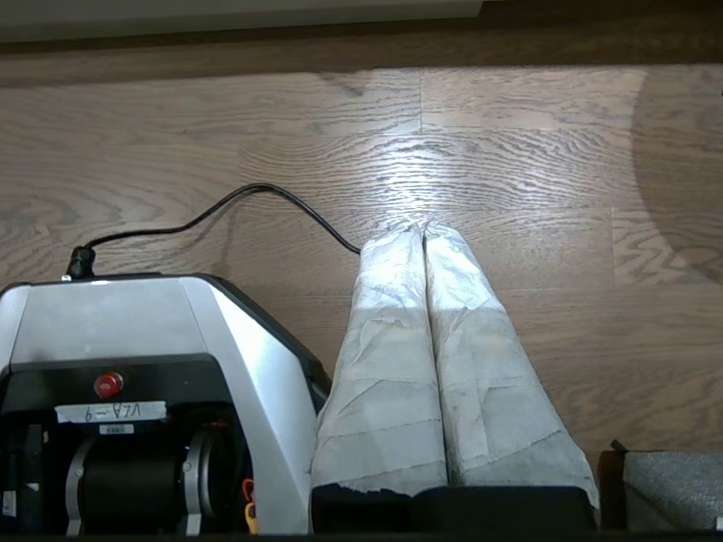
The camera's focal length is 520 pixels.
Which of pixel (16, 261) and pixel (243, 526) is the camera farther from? Pixel (16, 261)
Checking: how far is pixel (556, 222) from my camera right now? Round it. 81 centimeters
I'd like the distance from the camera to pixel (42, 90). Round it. 87 centimeters
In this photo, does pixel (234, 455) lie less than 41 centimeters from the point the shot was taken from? No
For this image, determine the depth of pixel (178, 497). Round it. 62 centimeters
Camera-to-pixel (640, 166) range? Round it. 81 centimeters
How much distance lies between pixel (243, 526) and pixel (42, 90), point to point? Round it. 78 centimeters
